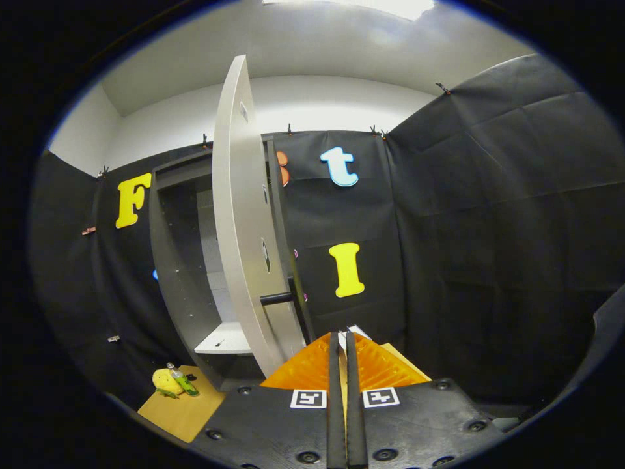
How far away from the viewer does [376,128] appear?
1327 millimetres

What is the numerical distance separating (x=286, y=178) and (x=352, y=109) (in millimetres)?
852

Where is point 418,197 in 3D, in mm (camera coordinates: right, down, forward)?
(570, -241, 1040)

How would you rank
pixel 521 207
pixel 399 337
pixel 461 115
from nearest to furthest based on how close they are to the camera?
1. pixel 521 207
2. pixel 461 115
3. pixel 399 337

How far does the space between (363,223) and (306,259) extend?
40.1cm

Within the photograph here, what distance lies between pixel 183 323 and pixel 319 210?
891 mm

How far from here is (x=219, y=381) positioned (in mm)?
500

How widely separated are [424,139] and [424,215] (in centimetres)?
48.0

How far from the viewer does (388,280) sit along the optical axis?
1.164 meters

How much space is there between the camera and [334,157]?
47.11 inches

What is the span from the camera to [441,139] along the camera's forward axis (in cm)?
76.4

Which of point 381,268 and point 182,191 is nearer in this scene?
point 182,191

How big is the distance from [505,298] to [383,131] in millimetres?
1425

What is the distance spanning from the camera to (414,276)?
1107 mm

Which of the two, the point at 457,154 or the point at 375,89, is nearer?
the point at 457,154

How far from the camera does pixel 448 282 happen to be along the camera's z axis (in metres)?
0.849

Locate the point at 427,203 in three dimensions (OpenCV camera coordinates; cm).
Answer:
(58.6, -19.1, 97.7)

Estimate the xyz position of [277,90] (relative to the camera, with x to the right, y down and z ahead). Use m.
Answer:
(-0.308, -1.228, 1.224)

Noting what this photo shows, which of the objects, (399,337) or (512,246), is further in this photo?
(399,337)

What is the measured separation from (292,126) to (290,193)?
0.551 metres

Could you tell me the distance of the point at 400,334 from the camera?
1131 millimetres

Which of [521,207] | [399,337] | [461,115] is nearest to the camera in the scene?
[521,207]

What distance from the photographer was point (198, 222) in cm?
76.7
